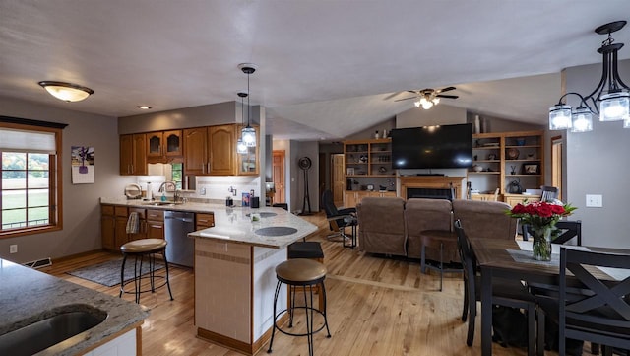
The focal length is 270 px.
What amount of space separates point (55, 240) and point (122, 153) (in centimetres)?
164

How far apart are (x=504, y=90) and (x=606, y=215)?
133 inches

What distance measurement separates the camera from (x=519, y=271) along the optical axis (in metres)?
1.76

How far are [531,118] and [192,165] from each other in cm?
725

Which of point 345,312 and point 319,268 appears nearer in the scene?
point 319,268

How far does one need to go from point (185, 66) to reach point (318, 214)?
21.8 ft

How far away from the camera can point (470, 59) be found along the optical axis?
246 cm

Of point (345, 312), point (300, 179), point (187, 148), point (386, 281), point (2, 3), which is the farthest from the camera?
point (300, 179)

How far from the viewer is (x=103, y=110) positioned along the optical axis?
4.29 meters

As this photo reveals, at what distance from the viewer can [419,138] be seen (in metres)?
7.05

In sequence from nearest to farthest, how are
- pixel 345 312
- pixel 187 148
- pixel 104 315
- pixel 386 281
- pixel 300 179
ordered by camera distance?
pixel 104 315 < pixel 345 312 < pixel 386 281 < pixel 187 148 < pixel 300 179

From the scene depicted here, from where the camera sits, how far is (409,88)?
334 cm

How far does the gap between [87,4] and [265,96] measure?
81.5 inches

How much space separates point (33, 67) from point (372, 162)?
7.16m

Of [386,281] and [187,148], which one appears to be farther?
[187,148]

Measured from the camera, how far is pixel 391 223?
13.1 ft

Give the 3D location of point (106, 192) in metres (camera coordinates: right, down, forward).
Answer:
(-3.64, 0.26, 4.67)

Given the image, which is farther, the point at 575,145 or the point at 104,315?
the point at 575,145

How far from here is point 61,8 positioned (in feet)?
5.34

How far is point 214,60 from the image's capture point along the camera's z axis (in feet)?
7.88

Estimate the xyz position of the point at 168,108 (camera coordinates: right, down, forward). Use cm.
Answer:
(-229, -108, 418)

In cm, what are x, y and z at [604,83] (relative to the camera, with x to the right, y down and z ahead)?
(226, -74, 208)

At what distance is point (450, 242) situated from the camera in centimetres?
325
